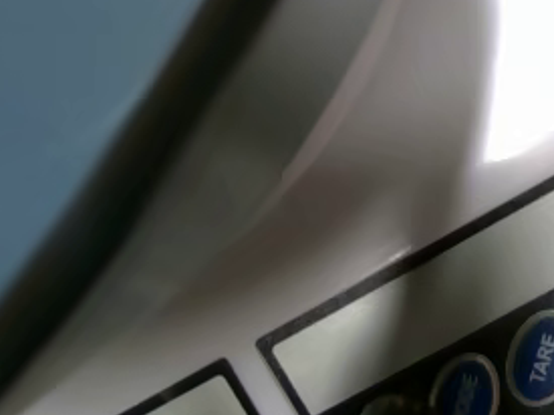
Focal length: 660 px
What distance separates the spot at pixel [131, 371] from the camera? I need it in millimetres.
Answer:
The spot at pixel [131, 371] sits about 116 millimetres away.
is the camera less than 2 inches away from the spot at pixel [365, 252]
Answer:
no
